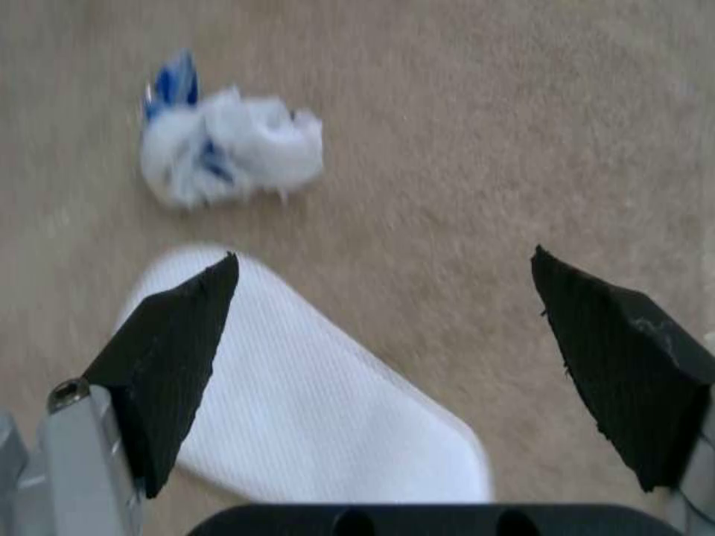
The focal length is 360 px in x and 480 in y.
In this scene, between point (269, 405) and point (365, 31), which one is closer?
point (269, 405)

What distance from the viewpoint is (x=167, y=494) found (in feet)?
0.745

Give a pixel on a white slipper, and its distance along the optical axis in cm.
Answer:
[313,402], 25.5 cm

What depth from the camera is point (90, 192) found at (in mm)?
289

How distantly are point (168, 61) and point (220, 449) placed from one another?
28.1 centimetres

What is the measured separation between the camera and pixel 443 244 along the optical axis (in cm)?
32.7

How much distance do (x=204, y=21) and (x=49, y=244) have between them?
0.221 metres

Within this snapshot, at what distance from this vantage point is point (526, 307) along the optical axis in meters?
0.315

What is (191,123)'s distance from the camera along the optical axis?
0.279m

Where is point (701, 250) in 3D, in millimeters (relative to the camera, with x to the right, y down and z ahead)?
(355, -13, 373)

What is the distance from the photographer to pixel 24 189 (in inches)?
11.02

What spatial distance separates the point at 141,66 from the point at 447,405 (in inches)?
14.09

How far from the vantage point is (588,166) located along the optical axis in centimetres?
39.2

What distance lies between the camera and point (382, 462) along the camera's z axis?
0.248 meters

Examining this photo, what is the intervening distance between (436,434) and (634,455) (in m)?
0.186

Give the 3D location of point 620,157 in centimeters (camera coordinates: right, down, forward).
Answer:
(29.6, -9.3, 40.6)

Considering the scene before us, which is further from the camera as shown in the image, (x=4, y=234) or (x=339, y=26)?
(x=339, y=26)

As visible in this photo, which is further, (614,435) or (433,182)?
(433,182)
